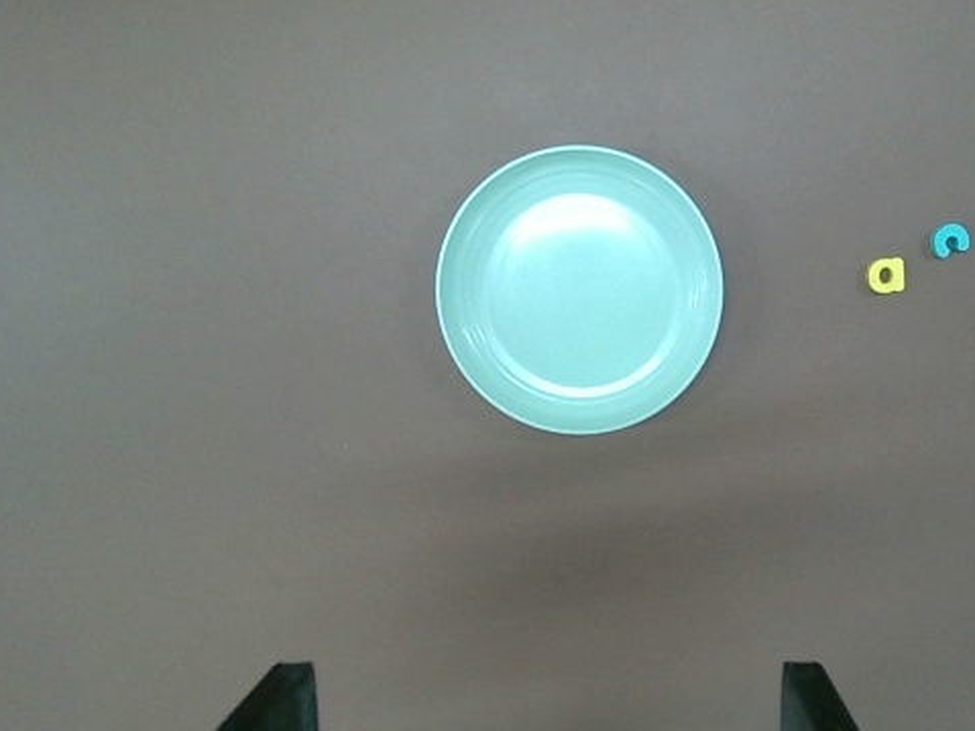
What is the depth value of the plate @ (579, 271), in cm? 56.0 centimeters.
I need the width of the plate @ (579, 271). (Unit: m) 0.196 meters.
